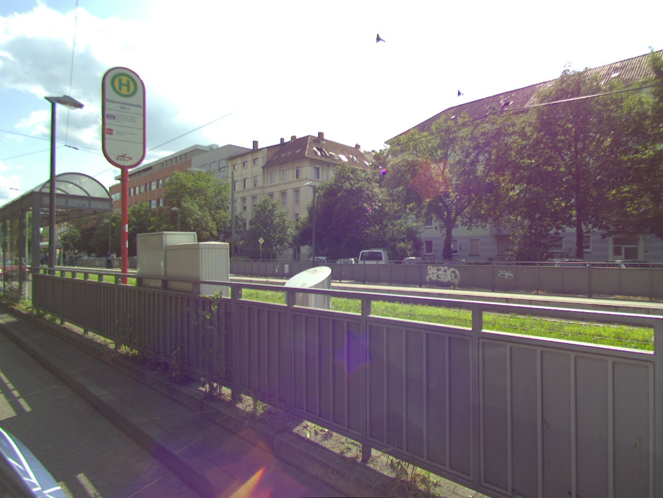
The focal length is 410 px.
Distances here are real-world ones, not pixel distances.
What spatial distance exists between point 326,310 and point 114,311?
6033 millimetres

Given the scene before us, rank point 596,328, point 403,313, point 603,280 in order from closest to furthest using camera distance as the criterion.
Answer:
1. point 596,328
2. point 403,313
3. point 603,280

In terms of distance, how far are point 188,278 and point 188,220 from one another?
45365 millimetres

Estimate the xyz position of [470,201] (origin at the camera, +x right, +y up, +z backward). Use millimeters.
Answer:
(8946, 2933, -26134)

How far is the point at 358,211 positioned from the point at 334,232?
317 cm

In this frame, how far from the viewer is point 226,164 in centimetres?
7456

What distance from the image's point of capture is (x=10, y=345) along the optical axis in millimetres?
7058

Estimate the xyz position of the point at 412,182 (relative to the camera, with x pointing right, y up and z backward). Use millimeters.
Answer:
(5412, 4291, -27339)

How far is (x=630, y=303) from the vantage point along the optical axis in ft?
30.5

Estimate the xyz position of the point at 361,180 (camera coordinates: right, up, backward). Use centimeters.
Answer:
(253, 558, -3460)

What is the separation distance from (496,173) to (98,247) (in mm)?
72523

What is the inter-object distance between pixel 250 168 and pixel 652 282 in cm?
6400

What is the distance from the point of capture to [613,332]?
745cm

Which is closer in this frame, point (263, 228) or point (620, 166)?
point (620, 166)

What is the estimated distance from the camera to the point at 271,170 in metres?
65.8

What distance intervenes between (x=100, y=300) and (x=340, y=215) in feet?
91.3

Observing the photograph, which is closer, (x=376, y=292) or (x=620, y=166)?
(x=376, y=292)

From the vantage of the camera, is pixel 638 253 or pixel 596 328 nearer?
pixel 596 328

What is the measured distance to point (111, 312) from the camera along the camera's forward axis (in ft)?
17.7

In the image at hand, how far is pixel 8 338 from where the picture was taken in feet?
25.0

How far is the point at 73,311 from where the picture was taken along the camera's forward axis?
22.7 feet

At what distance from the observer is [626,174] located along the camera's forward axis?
63.6 feet

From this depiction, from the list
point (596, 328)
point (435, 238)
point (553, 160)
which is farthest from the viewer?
point (435, 238)
